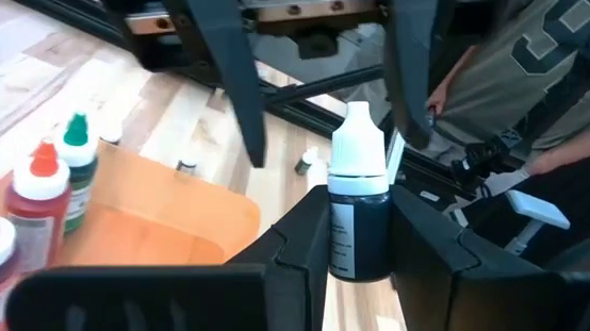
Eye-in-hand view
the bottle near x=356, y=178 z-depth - 9.3 cm
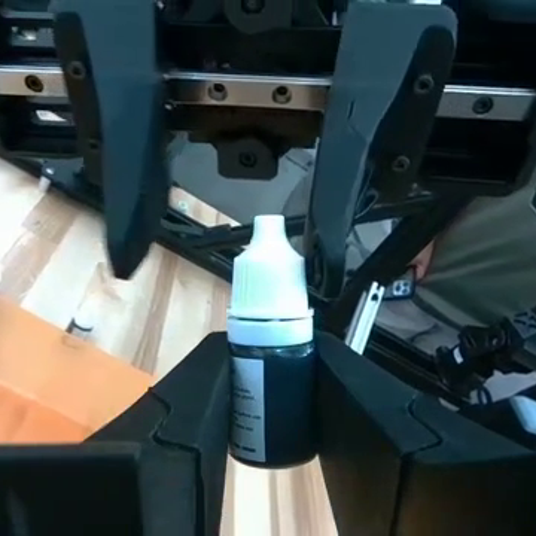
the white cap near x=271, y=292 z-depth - 9.4 cm
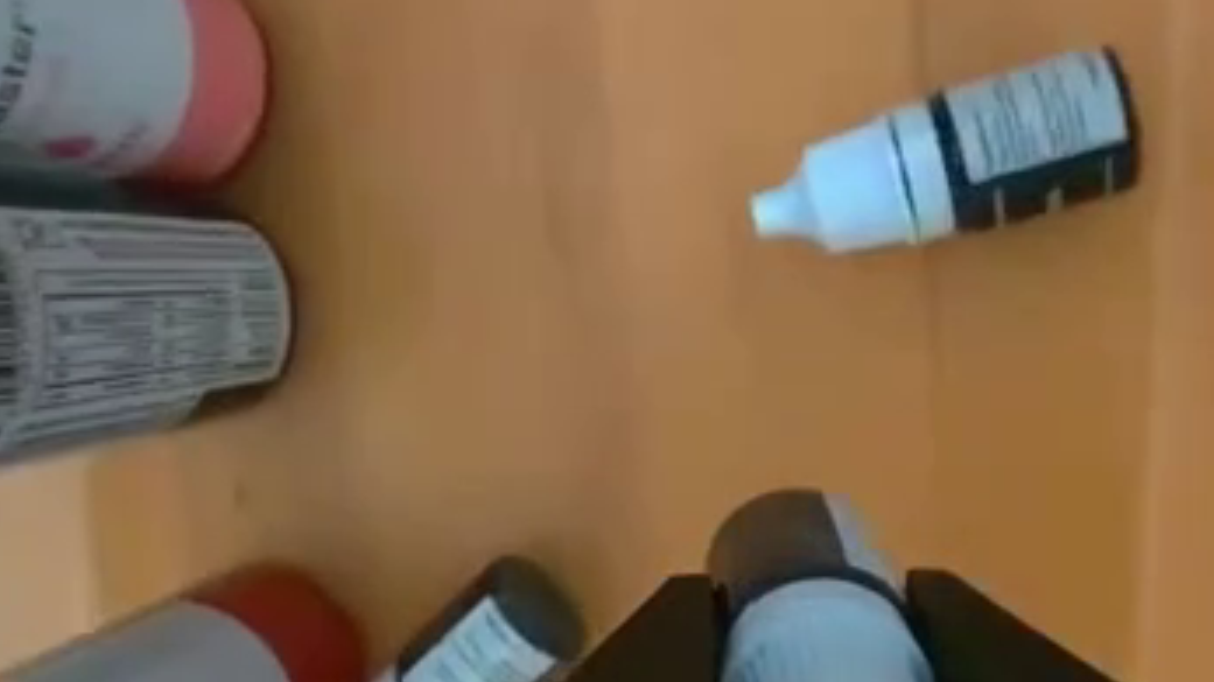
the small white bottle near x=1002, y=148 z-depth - 13.8 cm
